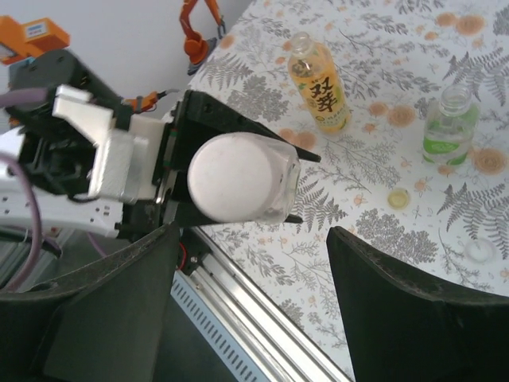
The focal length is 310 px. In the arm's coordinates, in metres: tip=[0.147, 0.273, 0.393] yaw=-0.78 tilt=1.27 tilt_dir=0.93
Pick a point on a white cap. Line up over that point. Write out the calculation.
White cap: pixel (235, 177)
Where the gripper would land: (252, 230)
Error right in the picture: about 0.003 m
Error up in the picture: about 0.017 m
Picture right, in the arm's axes = (cos(yaw), sin(yaw)) = (cos(-0.78), sin(-0.78)) = (0.711, -0.703)
Picture up, in the arm's axes = (-sin(yaw), cos(yaw)) = (0.703, 0.711)
Move = error right * picture right + error up * picture up = 0.003 * (0.711, -0.703) + 0.017 * (0.703, 0.711) = (0.014, 0.010) m
Goal = tip + move = (0.147, 0.273) + (0.014, 0.010) = (0.161, 0.283) m
Length of the move = sqrt(0.014^2 + 0.010^2) = 0.017 m
Lined up already (within 0.02 m)? 0.017 < 0.02, so yes
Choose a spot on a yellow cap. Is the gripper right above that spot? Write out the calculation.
Yellow cap: pixel (398, 198)
Where the gripper would land: (252, 230)
Error right in the picture: about 0.071 m
Error up in the picture: about 0.130 m
Picture right, in the arm's axes = (cos(yaw), sin(yaw)) = (cos(-0.78), sin(-0.78)) = (0.711, -0.703)
Picture up, in the arm's axes = (-sin(yaw), cos(yaw)) = (0.703, 0.711)
Move = error right * picture right + error up * picture up = 0.071 * (0.711, -0.703) + 0.130 * (0.703, 0.711) = (0.142, 0.043) m
Goal = tip + move = (0.147, 0.273) + (0.142, 0.043) = (0.289, 0.316) m
Length of the move = sqrt(0.142^2 + 0.043^2) = 0.148 m
Lined up (within 0.02 m)? 0.148 >= 0.02, so no
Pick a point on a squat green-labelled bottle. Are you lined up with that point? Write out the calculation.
Squat green-labelled bottle: pixel (449, 128)
Where the gripper would land: (252, 230)
Error right in the picture: about 0.139 m
Error up in the picture: about 0.170 m
Picture right, in the arm's axes = (cos(yaw), sin(yaw)) = (cos(-0.78), sin(-0.78)) = (0.711, -0.703)
Picture up, in the arm's axes = (-sin(yaw), cos(yaw)) = (0.703, 0.711)
Move = error right * picture right + error up * picture up = 0.139 * (0.711, -0.703) + 0.170 * (0.703, 0.711) = (0.218, 0.023) m
Goal = tip + move = (0.147, 0.273) + (0.218, 0.023) = (0.365, 0.296) m
Length of the move = sqrt(0.218^2 + 0.023^2) = 0.219 m
Lined up (within 0.02 m)? 0.219 >= 0.02, so no
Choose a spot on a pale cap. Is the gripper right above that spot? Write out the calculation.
Pale cap: pixel (477, 251)
Where the gripper would land: (252, 230)
Error right in the picture: about 0.159 m
Error up in the picture: about 0.040 m, ignoring height (the point only appears below the landing spot because of the viewpoint)
Picture right, in the arm's axes = (cos(yaw), sin(yaw)) = (cos(-0.78), sin(-0.78)) = (0.711, -0.703)
Picture up, in the arm's axes = (-sin(yaw), cos(yaw)) = (0.703, 0.711)
Move = error right * picture right + error up * picture up = 0.159 * (0.711, -0.703) + 0.040 * (0.703, 0.711) = (0.141, -0.083) m
Goal = tip + move = (0.147, 0.273) + (0.141, -0.083) = (0.288, 0.190) m
Length of the move = sqrt(0.141^2 + (-0.083)^2) = 0.164 m
Lined up (within 0.02 m)? 0.164 >= 0.02, so no
